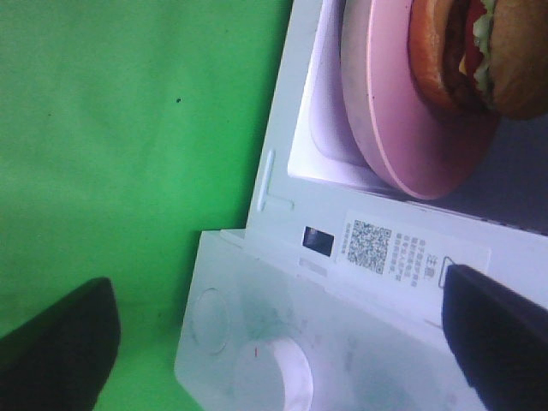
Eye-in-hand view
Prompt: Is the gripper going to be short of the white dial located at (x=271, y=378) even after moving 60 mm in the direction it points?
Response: No.

